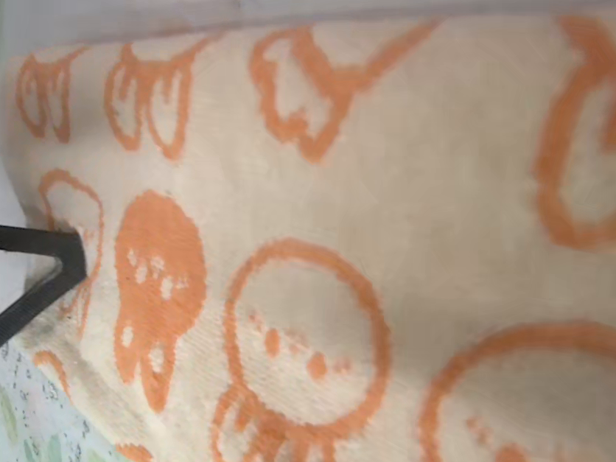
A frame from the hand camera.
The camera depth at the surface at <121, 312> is 160mm.
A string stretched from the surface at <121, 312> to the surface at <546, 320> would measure 126mm.
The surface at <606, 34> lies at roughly 83mm from the camera.
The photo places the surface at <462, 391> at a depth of 97mm.
